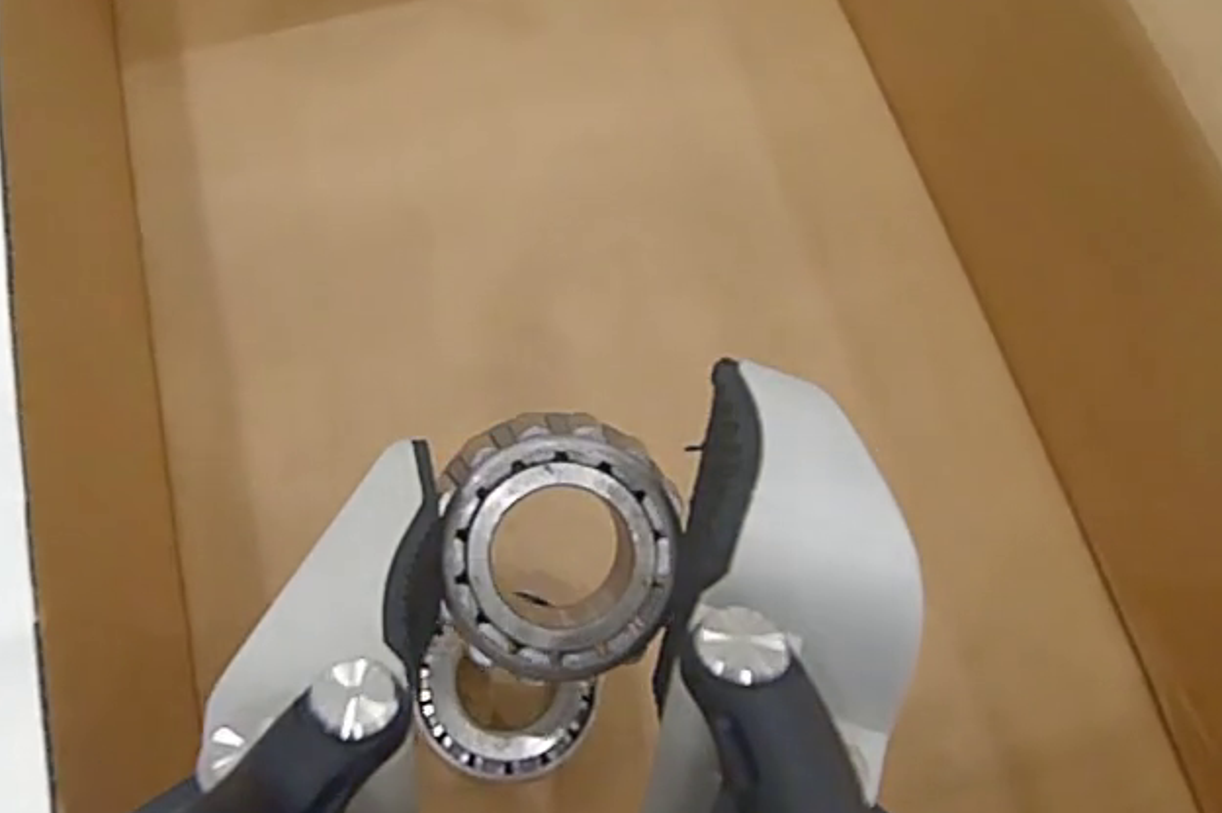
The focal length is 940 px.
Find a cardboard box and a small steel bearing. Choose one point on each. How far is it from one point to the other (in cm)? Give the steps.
Cardboard box: at (474, 20), depth ≈ 25.4 cm
Small steel bearing: at (542, 450), depth ≈ 12.1 cm
Offset in the image plane ≈ 11.8 cm
Depth offset = 25.4 − 12.1 = 13.3 cm
Straight-line distance = √(offset in the image plane² + depth offset²) = √(11.8² + 13.3²) = 17.8 cm
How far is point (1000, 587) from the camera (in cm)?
20.0
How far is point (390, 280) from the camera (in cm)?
22.9
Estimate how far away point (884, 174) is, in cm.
23.4
